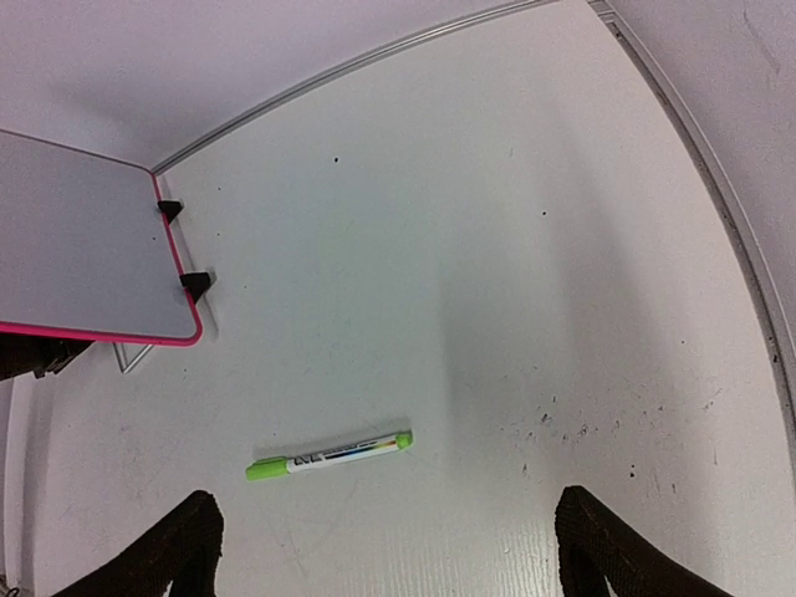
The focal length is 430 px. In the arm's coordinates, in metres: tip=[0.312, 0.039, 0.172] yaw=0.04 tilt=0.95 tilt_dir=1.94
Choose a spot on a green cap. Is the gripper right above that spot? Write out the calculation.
Green cap: pixel (275, 467)
Going straight down, the gripper lands at: (509, 486)
Gap right in the picture ≈ -0.175 m
Gap up in the picture ≈ 0.015 m
Picture right, in the arm's axes = (cos(yaw), sin(yaw)) = (cos(0.04), sin(0.04)) = (0.999, 0.040)
Picture up, in the arm's axes = (-sin(yaw), cos(yaw)) = (-0.040, 0.999)
Move = gap right × picture right + gap up × picture up = -0.175 × (0.999, 0.040) + 0.015 × (-0.040, 0.999) = (-0.175, 0.008) m
Goal = tip + move = (0.312, 0.039) + (-0.175, 0.008) = (0.137, 0.047) m
Distance to move = √((-0.175)² + 0.008²) = 0.175 m
Lined up (within 0.02 m)? 0.175 ≥ 0.02, so no
